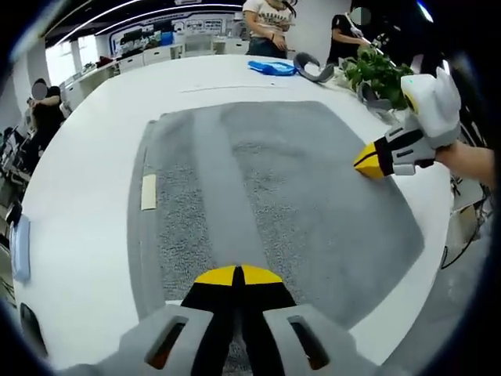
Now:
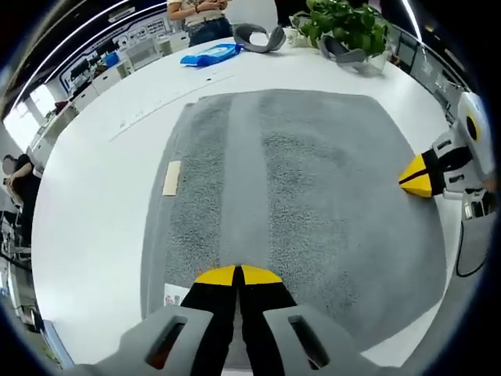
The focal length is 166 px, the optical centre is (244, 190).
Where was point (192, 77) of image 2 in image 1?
[257, 78]
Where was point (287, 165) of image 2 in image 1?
[324, 144]
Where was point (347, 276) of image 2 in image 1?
[359, 212]
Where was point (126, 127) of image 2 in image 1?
[199, 89]
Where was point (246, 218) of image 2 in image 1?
[299, 158]
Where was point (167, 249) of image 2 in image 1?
[240, 158]
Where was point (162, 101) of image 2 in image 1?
[233, 84]
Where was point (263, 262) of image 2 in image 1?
[308, 182]
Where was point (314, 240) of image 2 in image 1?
[338, 182]
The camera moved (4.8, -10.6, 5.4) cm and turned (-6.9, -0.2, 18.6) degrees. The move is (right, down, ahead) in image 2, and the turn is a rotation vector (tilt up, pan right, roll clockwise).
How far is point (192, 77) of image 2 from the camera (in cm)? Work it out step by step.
Same point in image 1: (257, 78)
Lens distortion: too large to triangulate
Estimated depth ~ 30.9 cm
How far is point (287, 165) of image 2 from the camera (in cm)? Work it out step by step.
Same point in image 1: (324, 144)
Lens distortion: too large to triangulate
Estimated depth ~ 15.6 cm
